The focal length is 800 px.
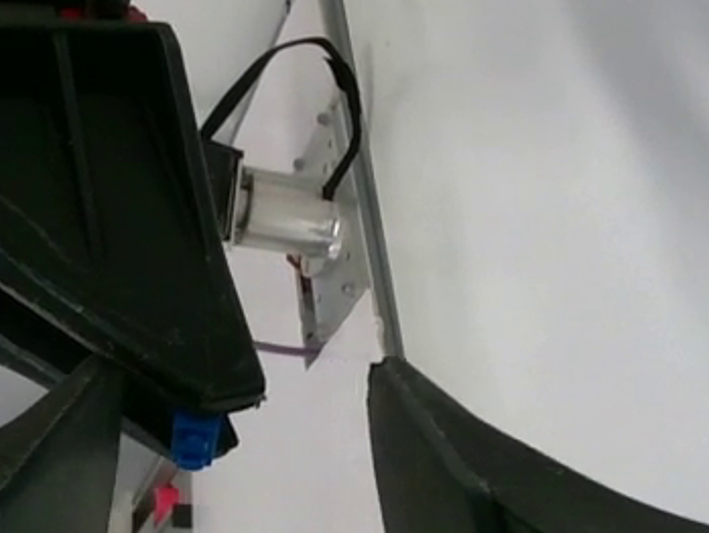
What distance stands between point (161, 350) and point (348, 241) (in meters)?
0.481

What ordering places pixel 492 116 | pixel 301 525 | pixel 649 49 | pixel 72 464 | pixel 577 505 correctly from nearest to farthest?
pixel 577 505 → pixel 72 464 → pixel 649 49 → pixel 492 116 → pixel 301 525

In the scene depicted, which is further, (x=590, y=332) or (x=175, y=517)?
(x=175, y=517)

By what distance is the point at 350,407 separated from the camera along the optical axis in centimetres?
57.9

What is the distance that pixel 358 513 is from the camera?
0.546m

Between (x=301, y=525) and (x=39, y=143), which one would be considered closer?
(x=39, y=143)

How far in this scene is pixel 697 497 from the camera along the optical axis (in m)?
0.309

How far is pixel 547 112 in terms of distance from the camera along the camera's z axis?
42.4cm

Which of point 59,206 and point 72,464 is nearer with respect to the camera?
point 72,464

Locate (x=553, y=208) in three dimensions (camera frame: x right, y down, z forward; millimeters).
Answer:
(97, -29, 408)

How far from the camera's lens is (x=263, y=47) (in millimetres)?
947

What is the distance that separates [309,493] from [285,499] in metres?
0.055

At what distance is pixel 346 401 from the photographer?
58.8cm

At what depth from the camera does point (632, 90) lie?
36.9 cm

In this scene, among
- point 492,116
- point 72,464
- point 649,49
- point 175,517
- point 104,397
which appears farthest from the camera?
point 175,517

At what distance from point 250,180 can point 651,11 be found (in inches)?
13.33

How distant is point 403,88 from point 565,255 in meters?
0.237

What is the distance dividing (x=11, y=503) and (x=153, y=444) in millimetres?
76

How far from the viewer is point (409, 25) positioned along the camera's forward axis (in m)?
0.594

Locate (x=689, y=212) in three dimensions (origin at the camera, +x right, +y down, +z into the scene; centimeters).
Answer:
(13.1, -2.1, 33.0)

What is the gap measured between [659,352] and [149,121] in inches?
9.69

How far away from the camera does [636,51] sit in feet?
1.211

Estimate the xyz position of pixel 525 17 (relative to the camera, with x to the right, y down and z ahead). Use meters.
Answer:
(0.093, -0.138, 0.454)
